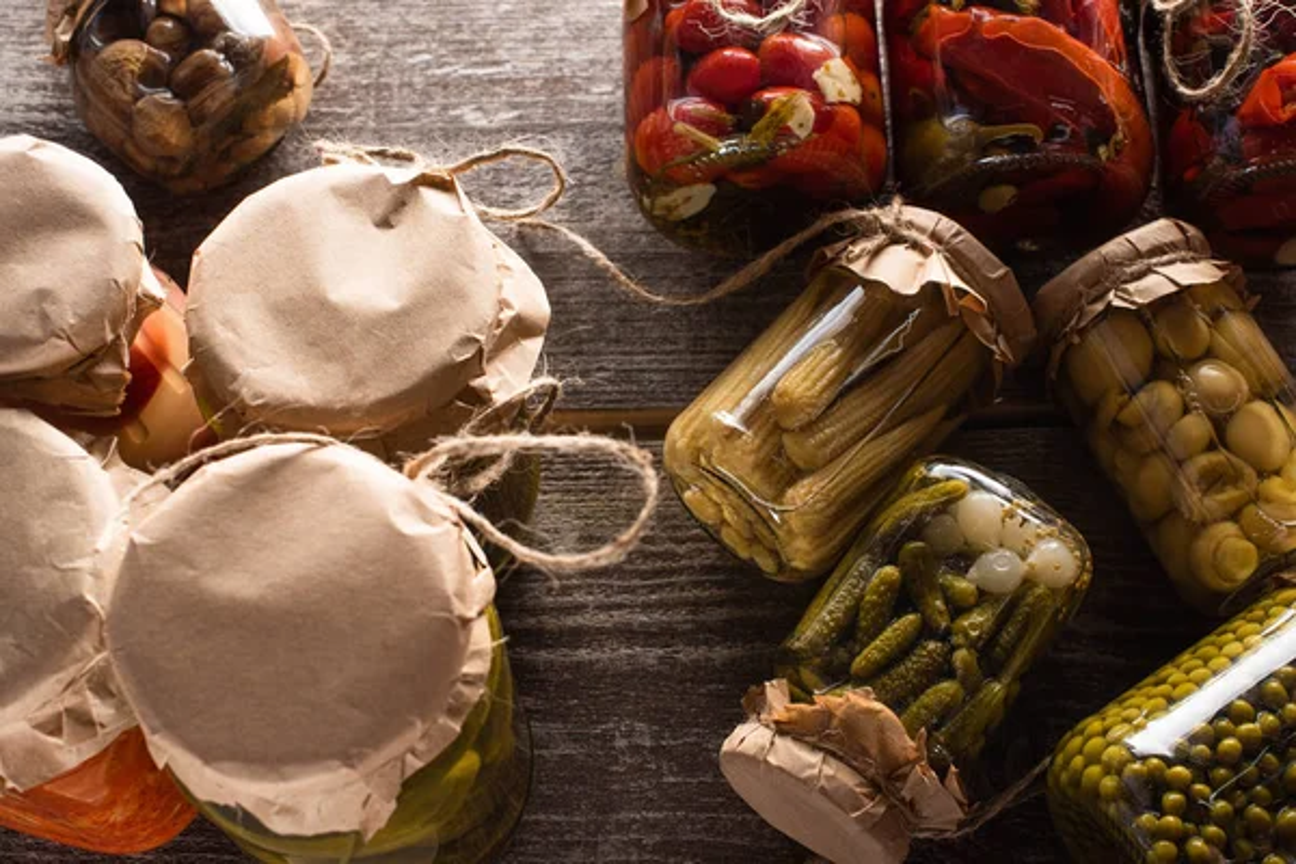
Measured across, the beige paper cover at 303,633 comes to 9.9 cm.
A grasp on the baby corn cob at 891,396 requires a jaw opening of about 1.6 cm.
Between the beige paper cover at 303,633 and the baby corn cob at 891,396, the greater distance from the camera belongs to the baby corn cob.
